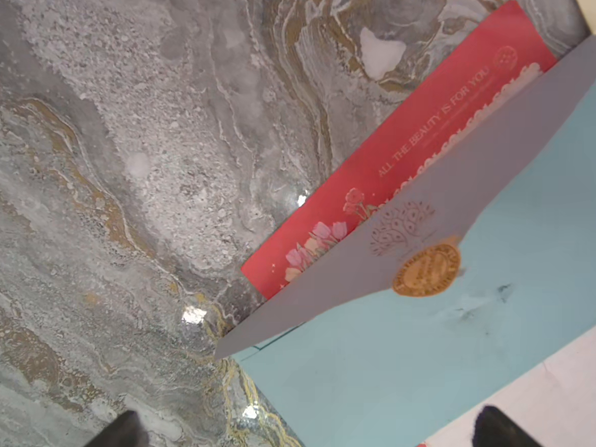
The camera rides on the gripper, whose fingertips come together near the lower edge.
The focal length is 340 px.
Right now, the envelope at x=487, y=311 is 0.122m from the gripper tips.
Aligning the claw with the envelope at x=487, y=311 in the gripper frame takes 0.091m right and 0.026m down.
